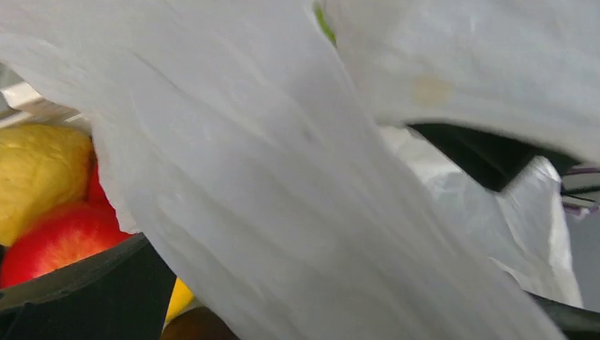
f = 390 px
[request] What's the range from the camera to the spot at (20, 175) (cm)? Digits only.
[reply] 23.2
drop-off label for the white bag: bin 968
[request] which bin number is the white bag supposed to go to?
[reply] The white bag should go to bin 968.
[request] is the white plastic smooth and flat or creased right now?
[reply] It's creased, with folds running along it.
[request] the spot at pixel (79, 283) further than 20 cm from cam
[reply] Nope.
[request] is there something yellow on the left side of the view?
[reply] Yes, there's a yellow object at the left.
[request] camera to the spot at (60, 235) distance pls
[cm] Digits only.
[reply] 19.8
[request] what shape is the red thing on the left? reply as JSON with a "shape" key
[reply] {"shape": "round"}
